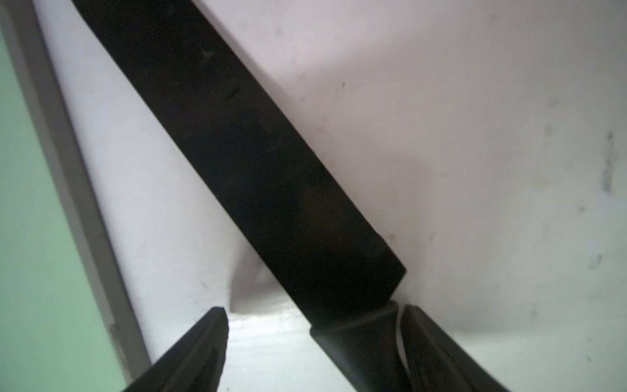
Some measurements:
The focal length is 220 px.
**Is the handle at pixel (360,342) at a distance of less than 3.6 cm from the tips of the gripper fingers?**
Yes

